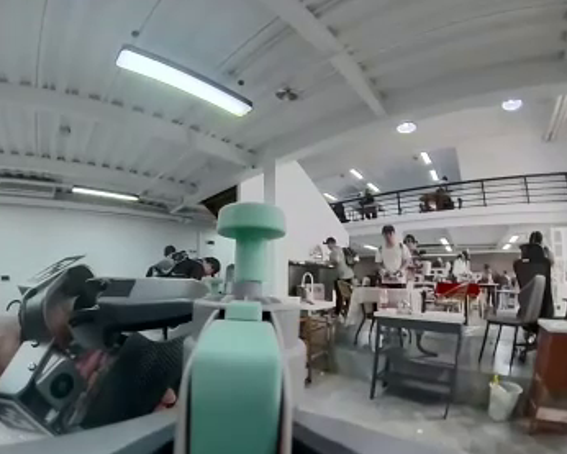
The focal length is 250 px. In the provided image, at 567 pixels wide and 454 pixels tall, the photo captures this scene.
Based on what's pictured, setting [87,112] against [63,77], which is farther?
[87,112]

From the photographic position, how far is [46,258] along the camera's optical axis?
3469 millimetres

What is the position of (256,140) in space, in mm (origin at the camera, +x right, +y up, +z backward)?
(-344, 1200, -3418)

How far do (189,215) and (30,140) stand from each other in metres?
3.62

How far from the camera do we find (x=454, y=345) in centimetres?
186.9

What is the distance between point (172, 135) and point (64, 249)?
3.45 meters

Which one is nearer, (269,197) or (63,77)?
(63,77)

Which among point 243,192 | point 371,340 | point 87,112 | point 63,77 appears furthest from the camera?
point 243,192

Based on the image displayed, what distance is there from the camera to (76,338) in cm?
13.4

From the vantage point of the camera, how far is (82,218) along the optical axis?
13.467 ft

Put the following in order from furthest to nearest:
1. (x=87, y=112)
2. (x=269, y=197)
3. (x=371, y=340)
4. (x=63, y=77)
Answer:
(x=269, y=197) → (x=371, y=340) → (x=87, y=112) → (x=63, y=77)

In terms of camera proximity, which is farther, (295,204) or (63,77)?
(295,204)

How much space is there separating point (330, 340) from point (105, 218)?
486.1 cm

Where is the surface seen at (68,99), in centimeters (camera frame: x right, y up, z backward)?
(-205.9, 143.9, -188.5)

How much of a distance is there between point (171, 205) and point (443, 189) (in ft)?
23.43

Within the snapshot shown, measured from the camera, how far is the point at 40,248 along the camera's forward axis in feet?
11.19

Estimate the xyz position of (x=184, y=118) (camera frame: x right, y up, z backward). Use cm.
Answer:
(-112.3, 133.6, -278.6)

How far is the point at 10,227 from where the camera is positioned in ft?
9.99

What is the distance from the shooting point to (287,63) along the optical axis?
7.060 feet

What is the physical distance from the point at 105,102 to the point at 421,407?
424.6 centimetres

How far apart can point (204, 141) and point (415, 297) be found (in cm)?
299.4

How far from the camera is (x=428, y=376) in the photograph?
6.138 ft

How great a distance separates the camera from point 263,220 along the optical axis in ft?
0.41
